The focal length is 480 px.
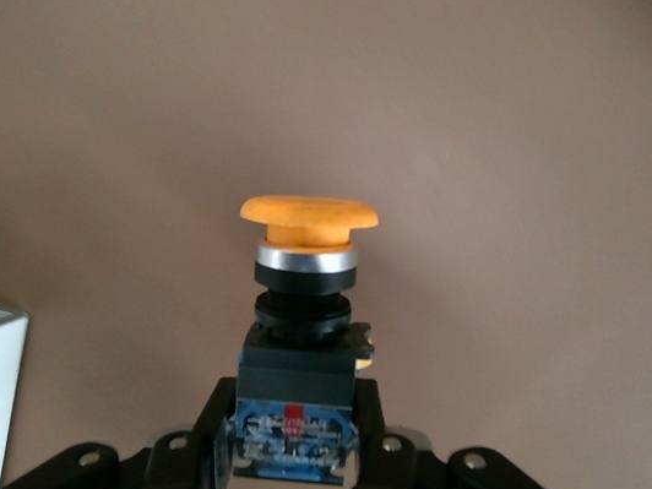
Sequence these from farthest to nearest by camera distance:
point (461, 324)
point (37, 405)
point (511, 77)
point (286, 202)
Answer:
point (37, 405)
point (461, 324)
point (511, 77)
point (286, 202)

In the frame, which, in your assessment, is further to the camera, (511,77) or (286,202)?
(511,77)

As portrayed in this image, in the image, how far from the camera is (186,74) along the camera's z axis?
405 millimetres

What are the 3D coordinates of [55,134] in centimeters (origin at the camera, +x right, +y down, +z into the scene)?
(-24.2, -9.9, 42.3)

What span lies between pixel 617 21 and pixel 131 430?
0.55 m

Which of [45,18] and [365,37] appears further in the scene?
[45,18]

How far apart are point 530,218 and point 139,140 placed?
0.34 metres

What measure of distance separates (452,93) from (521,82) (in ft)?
0.18

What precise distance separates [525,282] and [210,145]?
29.4 cm

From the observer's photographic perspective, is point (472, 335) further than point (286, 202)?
Yes

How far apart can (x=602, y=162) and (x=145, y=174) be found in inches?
15.25

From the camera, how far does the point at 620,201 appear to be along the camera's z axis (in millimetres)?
383

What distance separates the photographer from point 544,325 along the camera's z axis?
0.40 m

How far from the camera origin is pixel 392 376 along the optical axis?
0.42 meters

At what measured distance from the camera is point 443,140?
1.281 ft

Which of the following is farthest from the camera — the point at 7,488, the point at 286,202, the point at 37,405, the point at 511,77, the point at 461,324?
the point at 37,405

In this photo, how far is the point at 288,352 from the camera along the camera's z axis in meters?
0.13

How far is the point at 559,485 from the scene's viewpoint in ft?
1.38

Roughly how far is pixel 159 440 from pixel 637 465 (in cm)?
45.0

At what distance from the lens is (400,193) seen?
1.311ft

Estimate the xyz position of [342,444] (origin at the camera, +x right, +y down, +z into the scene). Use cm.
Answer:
(0.5, 5.6, 13.3)

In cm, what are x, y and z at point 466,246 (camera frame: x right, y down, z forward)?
(11.9, 0.2, 40.0)

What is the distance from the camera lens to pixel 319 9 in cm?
38.7
